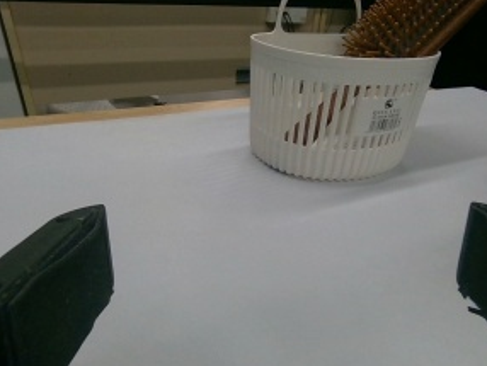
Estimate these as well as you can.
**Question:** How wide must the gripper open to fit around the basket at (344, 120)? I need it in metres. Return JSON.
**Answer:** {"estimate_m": 0.096}

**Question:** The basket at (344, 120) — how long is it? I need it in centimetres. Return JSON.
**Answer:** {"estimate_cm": 14.1}

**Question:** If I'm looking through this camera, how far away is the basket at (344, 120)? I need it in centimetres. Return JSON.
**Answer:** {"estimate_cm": 27.6}

